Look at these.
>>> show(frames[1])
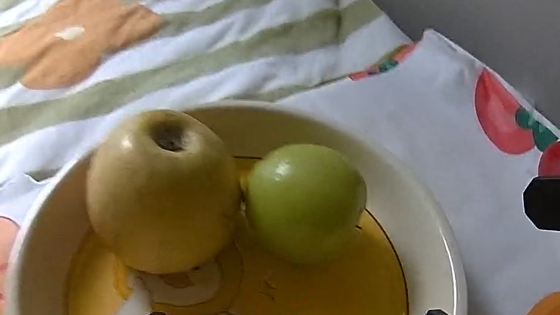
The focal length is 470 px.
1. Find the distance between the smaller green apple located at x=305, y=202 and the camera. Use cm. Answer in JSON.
{"answer_cm": 19.4}
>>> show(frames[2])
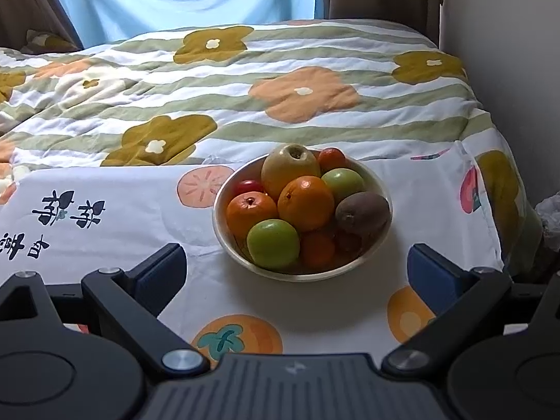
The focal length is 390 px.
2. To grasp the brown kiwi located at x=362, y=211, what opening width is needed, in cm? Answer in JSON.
{"answer_cm": 5.3}
